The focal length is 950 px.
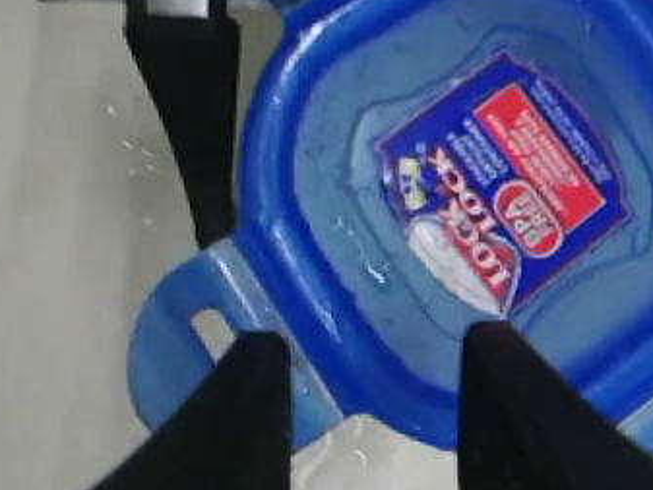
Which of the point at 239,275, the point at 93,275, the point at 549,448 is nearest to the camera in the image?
the point at 549,448

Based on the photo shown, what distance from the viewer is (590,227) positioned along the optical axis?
0.177 meters

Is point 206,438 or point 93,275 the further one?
point 93,275

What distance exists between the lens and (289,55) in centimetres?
16.6

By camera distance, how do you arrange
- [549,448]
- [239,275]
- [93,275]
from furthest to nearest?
[93,275], [239,275], [549,448]

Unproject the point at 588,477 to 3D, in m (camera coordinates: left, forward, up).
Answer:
(-0.022, 0.081, -0.019)

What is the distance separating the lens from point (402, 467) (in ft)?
1.144

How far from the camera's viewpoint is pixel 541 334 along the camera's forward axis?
6.85 inches

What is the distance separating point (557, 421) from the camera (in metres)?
0.091

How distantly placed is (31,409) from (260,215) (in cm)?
19.7

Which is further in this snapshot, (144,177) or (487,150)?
(144,177)

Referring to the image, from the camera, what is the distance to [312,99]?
16.9 cm

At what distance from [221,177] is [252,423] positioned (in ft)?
0.363

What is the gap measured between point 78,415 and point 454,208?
20.3 centimetres

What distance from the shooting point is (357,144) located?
0.170 meters

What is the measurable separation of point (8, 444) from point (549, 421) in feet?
0.897

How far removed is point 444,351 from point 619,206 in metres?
0.043

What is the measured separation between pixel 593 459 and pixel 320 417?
0.279 ft

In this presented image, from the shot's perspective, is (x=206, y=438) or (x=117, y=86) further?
(x=117, y=86)

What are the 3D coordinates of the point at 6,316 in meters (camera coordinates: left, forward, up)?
(0.109, 0.331, -0.024)

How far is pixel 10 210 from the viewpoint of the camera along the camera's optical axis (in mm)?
334

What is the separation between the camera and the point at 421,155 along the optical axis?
17.2 centimetres

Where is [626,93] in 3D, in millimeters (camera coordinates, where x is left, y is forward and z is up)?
(-57, 180, 29)
